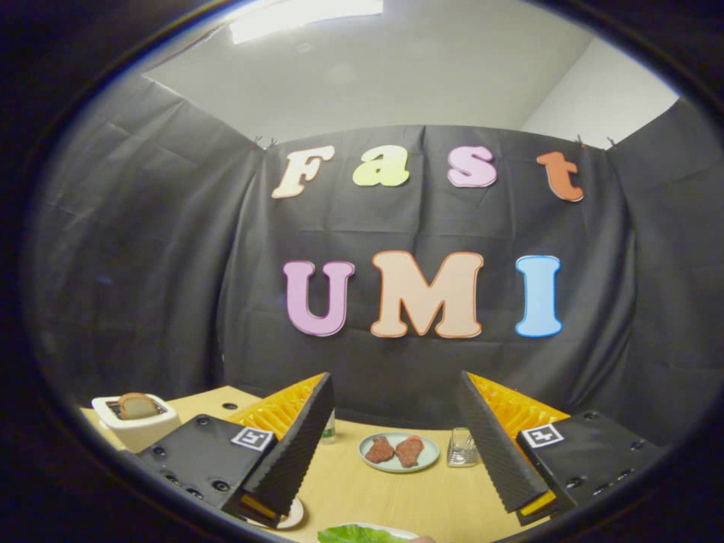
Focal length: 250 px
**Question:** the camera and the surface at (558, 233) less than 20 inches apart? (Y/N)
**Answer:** N

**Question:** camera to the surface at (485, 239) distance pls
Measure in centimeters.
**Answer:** 74.5

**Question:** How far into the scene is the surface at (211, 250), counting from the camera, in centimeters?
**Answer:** 101.5

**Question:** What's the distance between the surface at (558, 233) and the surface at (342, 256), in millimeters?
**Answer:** 798

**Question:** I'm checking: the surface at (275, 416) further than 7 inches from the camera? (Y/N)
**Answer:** N

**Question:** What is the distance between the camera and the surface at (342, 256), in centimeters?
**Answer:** 89.7

